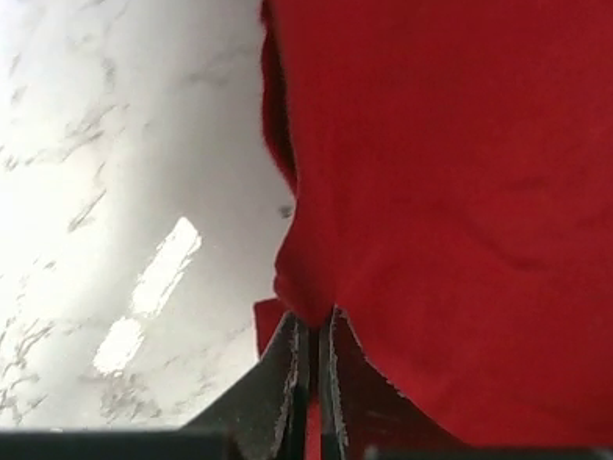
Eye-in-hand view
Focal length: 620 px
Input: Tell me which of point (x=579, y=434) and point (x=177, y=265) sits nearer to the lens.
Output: Point (x=177, y=265)
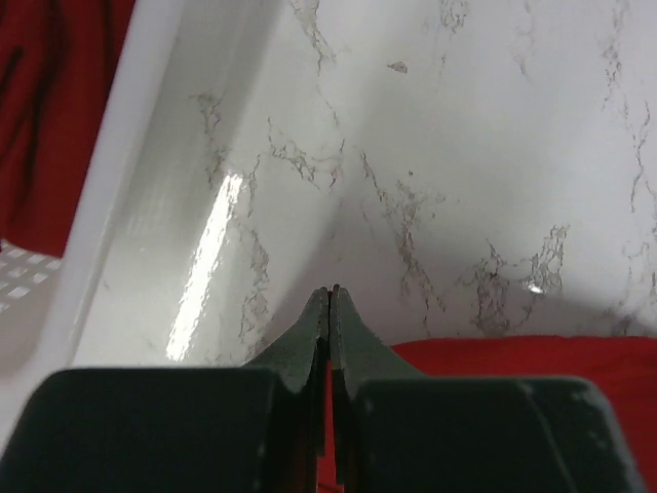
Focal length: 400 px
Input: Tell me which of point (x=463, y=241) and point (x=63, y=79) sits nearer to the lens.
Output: Point (x=63, y=79)
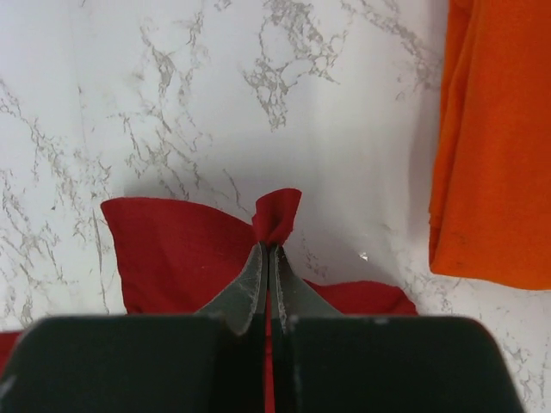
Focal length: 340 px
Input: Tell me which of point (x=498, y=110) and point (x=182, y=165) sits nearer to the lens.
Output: Point (x=498, y=110)
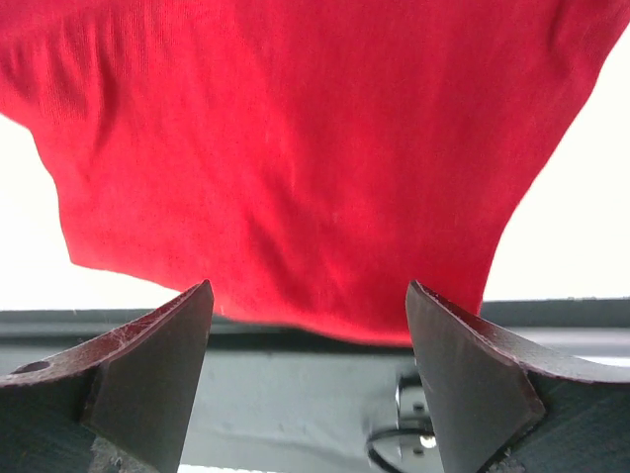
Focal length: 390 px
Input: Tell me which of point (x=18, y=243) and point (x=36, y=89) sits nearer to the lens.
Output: Point (x=36, y=89)
